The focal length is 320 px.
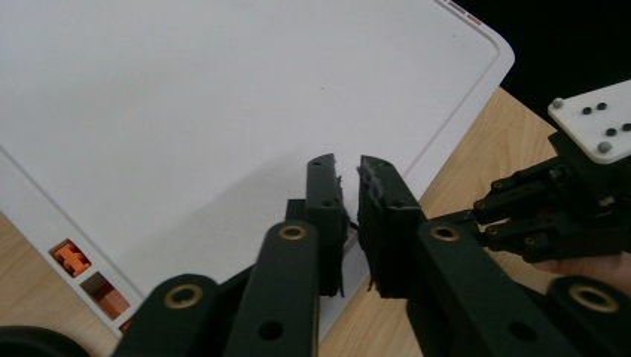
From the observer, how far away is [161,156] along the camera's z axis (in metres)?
0.106

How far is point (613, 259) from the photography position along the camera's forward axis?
0.668ft

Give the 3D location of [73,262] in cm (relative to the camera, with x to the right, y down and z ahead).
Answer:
(-6.2, 2.1, 8.2)

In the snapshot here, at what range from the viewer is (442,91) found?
0.532 feet

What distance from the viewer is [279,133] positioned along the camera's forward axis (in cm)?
12.4

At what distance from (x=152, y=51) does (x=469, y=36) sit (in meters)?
0.178

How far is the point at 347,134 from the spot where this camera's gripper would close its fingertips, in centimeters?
2.9

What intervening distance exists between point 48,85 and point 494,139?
18.09 inches

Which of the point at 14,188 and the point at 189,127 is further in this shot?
the point at 189,127

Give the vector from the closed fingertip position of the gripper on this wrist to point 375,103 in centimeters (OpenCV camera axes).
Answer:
(1.7, -3.6, 3.4)

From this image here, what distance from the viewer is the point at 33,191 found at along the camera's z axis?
3.45 inches

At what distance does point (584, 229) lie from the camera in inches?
7.57

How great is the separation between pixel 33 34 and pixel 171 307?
0.126 metres

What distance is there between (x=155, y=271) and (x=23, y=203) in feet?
0.128

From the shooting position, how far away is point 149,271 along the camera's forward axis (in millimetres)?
87

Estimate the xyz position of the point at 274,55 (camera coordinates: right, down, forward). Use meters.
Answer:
(-0.018, -0.055, 0.144)

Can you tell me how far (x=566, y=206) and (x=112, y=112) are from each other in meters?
0.255

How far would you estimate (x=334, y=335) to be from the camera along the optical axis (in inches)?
9.85

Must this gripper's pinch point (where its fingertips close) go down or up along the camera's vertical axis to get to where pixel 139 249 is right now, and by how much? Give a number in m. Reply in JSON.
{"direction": "down", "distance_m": 0.018}

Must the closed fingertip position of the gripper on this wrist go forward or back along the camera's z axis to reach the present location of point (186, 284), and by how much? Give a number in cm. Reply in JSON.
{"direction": "back", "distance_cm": 5.6}

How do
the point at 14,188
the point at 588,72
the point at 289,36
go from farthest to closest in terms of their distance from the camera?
the point at 588,72
the point at 289,36
the point at 14,188

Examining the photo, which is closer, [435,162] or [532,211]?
[435,162]

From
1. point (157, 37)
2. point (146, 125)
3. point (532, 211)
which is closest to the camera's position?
point (146, 125)

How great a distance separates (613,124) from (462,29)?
97 mm

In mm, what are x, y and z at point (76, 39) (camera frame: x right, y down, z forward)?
(-90, -52, 121)

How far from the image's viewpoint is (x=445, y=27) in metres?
0.197

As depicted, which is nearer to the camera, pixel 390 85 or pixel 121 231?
pixel 121 231
